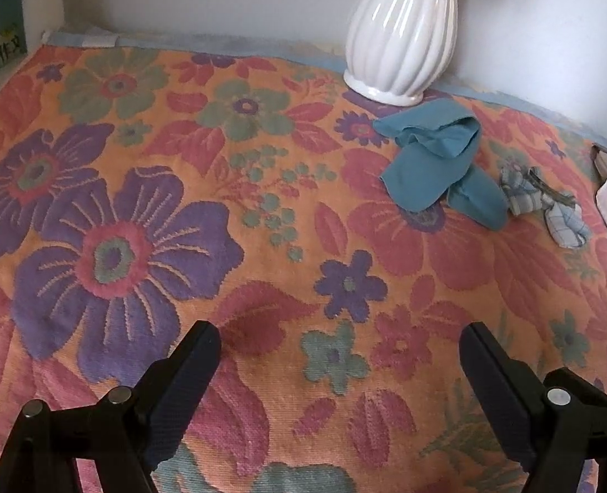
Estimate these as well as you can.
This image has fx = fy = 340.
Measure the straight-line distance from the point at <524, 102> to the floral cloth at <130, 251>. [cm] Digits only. 46.3
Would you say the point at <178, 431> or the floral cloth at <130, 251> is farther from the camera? floral cloth at <130, 251>
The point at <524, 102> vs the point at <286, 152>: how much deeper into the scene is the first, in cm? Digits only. 15.1
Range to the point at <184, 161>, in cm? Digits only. 18.1
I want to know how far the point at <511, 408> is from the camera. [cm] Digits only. 6.7
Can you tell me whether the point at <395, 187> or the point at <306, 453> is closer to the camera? point at <306, 453>
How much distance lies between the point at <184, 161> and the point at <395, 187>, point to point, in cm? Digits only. 12.2
